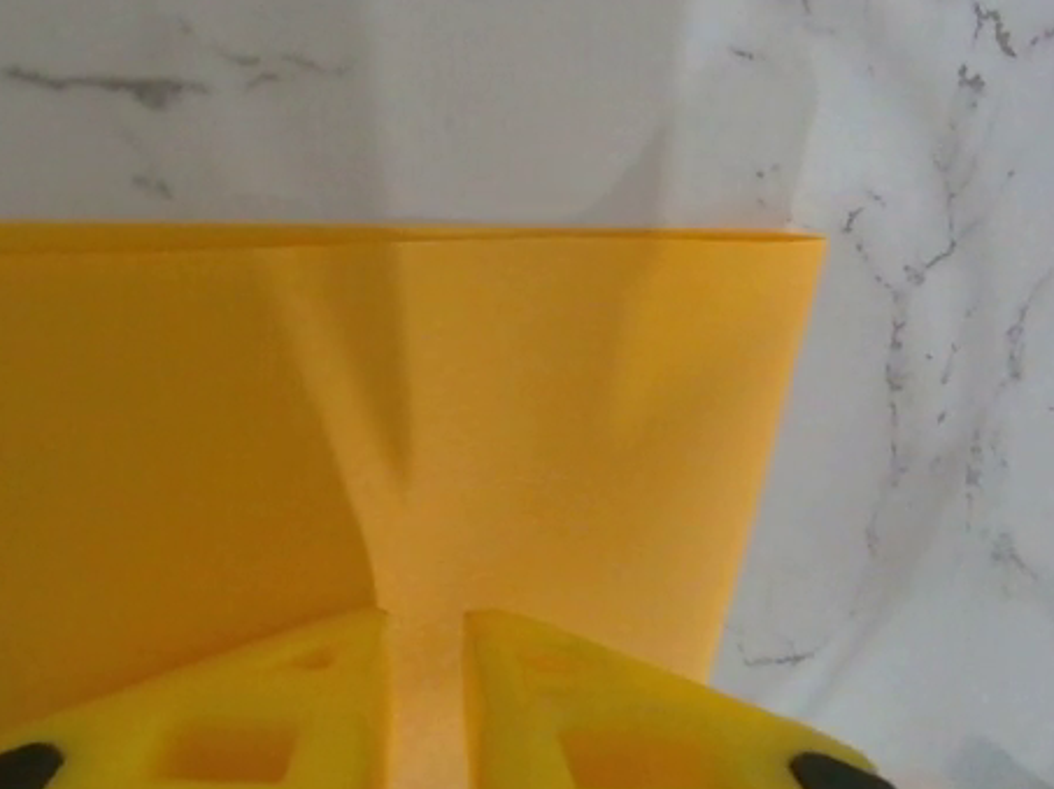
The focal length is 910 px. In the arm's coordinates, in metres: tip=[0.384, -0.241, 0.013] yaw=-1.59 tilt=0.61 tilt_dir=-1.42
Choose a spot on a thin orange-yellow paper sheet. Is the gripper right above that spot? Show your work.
Thin orange-yellow paper sheet: at (98, 457)
Going straight down, the gripper lands at: (424, 653)
Gap right in the picture ≈ -0.030 m
Gap up in the picture ≈ 0.031 m
Picture right, in the arm's axes = (cos(yaw), sin(yaw)) = (cos(-1.59), sin(-1.59)) = (-0.019, -1.000)
Picture up, in the arm's axes = (-sin(yaw), cos(yaw)) = (1.000, -0.019)
Move = gap right · picture right + gap up · picture up = -0.030 · (-0.019, -1.000) + 0.031 · (1.000, -0.019) = (0.032, 0.029) m
Goal = tip + move = (0.384, -0.241) + (0.032, 0.029) = (0.416, -0.212) m
Distance to move = √(0.032² + 0.029²) = 0.043 m
Lined up (within 0.02 m)? 0.043 ≥ 0.02, so no
